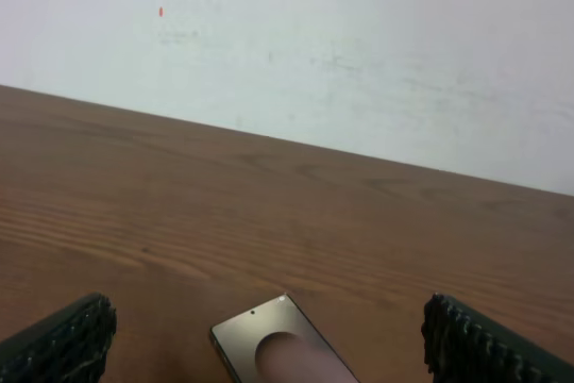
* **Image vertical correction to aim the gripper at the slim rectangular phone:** down
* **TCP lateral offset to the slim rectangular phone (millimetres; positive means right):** 3
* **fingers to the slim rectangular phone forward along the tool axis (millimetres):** 108
